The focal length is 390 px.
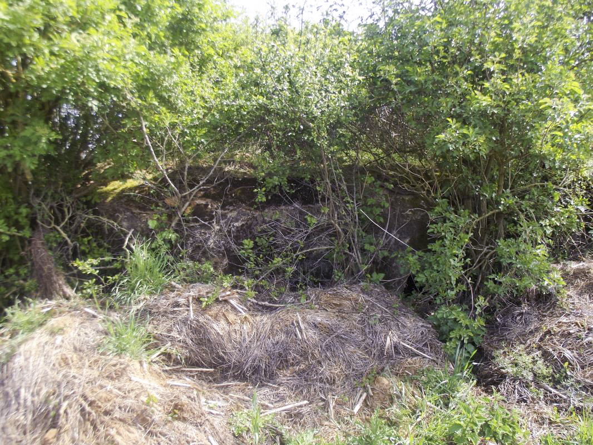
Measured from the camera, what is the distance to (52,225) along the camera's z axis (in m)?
4.47

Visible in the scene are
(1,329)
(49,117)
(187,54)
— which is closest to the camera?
(1,329)

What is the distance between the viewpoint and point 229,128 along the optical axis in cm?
471

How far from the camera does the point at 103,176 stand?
4.69 m

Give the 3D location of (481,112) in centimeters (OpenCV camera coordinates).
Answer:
(177, -105, 376)

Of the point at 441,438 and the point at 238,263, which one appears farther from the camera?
the point at 238,263

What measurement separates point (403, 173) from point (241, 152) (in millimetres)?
2069

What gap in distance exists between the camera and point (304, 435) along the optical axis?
2955 millimetres

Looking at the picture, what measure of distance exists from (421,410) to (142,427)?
2136 millimetres

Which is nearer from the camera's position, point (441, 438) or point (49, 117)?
point (441, 438)

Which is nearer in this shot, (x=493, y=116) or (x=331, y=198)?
(x=493, y=116)

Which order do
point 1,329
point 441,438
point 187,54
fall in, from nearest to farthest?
1. point 441,438
2. point 1,329
3. point 187,54

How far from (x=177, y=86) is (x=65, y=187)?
6.04 ft

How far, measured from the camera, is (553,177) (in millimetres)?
4293

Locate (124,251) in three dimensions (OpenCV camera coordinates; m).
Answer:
(-1.97, 0.33, 4.52)

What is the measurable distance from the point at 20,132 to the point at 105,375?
2.43m

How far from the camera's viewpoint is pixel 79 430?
2.71 metres

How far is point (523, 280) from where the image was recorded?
3811 millimetres

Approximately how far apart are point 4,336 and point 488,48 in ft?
16.9

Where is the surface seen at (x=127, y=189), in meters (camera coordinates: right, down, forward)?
(-2.19, -0.42, 5.09)

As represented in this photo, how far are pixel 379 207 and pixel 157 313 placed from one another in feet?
9.33

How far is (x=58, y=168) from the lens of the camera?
181 inches

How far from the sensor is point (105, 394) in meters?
2.91
